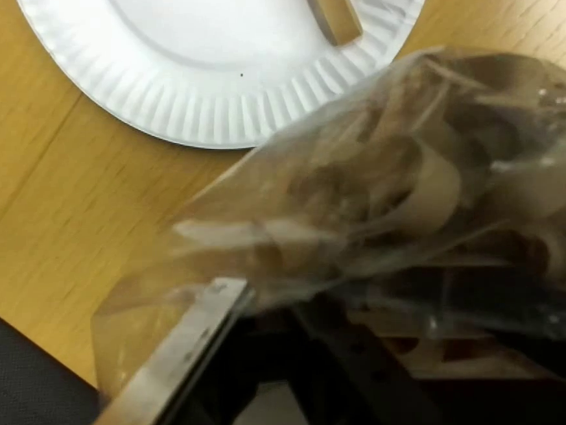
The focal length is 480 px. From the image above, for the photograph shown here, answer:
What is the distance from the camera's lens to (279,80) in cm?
26.5

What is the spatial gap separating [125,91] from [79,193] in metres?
0.08

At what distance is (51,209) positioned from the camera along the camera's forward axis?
0.33 m

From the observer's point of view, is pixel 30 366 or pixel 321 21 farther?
pixel 30 366

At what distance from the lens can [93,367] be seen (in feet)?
1.18

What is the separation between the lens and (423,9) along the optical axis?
0.795ft

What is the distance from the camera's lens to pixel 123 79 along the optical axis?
0.28 meters

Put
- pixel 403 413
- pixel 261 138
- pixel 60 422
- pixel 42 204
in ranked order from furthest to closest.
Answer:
pixel 60 422, pixel 42 204, pixel 261 138, pixel 403 413

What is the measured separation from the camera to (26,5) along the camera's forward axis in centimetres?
27.3

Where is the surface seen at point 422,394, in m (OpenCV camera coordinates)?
(0.025, 0.033, 0.084)

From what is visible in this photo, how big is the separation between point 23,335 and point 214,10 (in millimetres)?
271

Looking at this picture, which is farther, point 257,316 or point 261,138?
point 261,138

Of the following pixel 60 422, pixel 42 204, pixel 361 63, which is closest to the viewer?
pixel 361 63

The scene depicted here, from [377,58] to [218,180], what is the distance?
11.8 centimetres

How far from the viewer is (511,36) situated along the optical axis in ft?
0.78

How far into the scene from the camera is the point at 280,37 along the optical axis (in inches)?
10.27

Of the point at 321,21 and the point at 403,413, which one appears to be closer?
the point at 403,413

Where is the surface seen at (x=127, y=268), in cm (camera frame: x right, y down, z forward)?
(-10.2, 3.7, 32.4)

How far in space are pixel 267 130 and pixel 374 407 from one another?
0.662ft

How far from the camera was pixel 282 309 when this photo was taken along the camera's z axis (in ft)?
0.39

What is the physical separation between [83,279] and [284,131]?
182 millimetres

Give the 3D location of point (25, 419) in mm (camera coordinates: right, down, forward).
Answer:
(-184, 149, 358)

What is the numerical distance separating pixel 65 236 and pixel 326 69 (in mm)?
206
